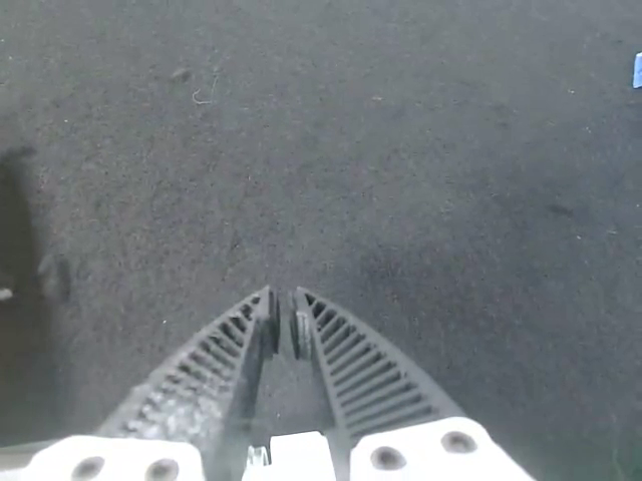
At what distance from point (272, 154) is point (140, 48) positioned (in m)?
0.105

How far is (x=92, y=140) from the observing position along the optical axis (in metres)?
0.227

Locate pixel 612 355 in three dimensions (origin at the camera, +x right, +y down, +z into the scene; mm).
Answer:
(114, 46, 175)

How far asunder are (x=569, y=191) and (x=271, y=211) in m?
0.134

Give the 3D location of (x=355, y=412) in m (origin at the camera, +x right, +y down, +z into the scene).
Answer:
(0.008, 0.035, 0.089)

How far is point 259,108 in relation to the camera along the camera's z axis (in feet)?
0.757

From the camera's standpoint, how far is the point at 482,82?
0.232m

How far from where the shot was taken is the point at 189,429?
3.23 inches

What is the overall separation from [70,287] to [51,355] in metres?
0.028

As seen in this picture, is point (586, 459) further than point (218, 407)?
Yes

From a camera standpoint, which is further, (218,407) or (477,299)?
(477,299)

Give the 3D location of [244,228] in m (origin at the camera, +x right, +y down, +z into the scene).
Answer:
(-0.031, -0.002, 0.202)

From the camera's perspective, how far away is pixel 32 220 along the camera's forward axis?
20.9 centimetres

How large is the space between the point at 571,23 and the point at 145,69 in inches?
9.08

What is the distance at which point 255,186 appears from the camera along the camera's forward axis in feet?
0.693

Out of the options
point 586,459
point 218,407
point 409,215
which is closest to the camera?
point 218,407

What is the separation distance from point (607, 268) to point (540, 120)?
0.077m

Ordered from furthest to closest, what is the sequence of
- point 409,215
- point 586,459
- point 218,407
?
point 409,215, point 586,459, point 218,407

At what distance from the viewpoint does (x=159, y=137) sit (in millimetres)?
226

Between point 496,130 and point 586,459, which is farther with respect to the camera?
point 496,130

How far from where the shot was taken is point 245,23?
25.7cm

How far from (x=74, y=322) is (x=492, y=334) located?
0.169 m

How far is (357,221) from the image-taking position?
20.2 cm
